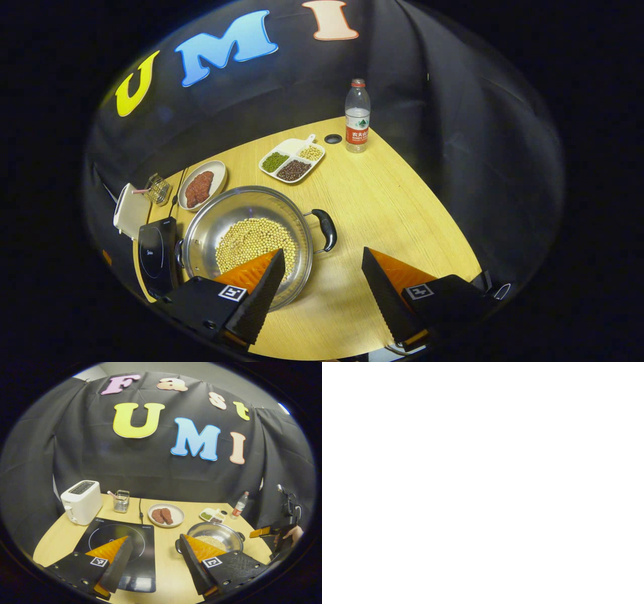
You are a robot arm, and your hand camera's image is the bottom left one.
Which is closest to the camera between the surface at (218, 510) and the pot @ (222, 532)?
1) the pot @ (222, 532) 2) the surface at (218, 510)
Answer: 1) the pot @ (222, 532)
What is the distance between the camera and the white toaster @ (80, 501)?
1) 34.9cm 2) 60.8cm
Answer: 1) 34.9cm
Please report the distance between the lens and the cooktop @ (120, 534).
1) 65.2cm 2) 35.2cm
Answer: 2) 35.2cm
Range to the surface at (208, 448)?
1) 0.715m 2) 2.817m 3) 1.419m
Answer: 1) 0.715m
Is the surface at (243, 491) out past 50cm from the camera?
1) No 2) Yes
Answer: 2) Yes
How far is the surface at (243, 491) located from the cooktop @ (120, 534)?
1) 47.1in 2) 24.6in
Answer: 1) 47.1in
